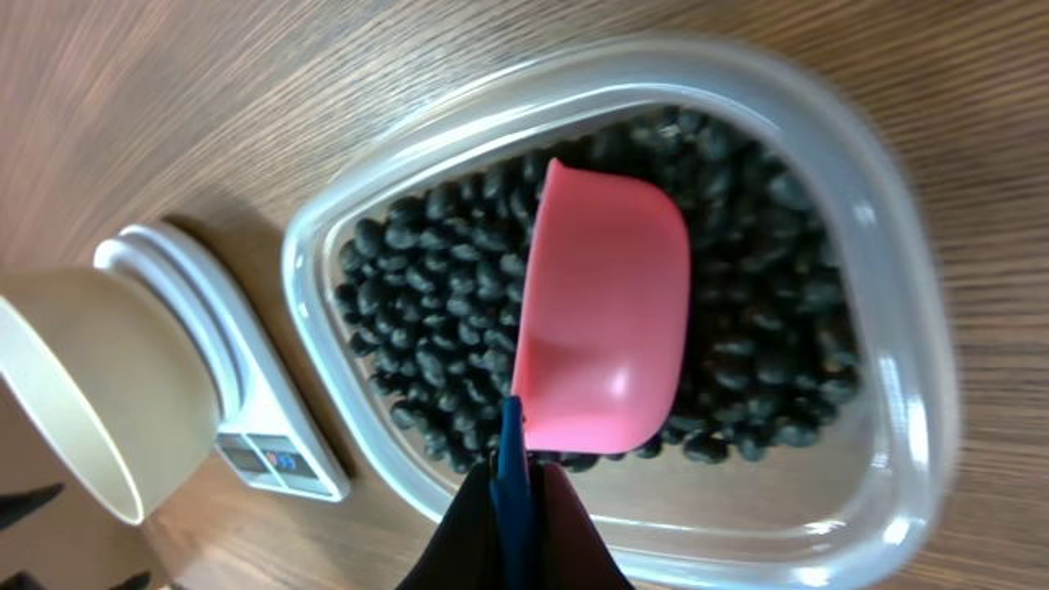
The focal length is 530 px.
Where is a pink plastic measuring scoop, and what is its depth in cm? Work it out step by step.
Pixel: (607, 284)
Endpoints: (586, 450), (623, 177)
Apparent span = sqrt((623 - 586)^2 + (450 - 177)^2) = 275 px
Actual span: about 6.7 cm
Distance from the camera = focal length * actual span / apparent span = 530 * 6.7 / 275 = 12.9 cm
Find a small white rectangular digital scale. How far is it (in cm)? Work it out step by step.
Pixel: (271, 444)
Endpoints: (133, 226), (314, 499)
Apparent span = sqrt((314 - 133)^2 + (499 - 226)^2) = 328 px
Actual span: about 21.8 cm
Distance from the camera = focal length * actual span / apparent span = 530 * 21.8 / 328 = 35.2 cm
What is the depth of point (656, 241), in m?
0.125
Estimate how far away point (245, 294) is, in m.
0.337
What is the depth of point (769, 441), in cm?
13.3
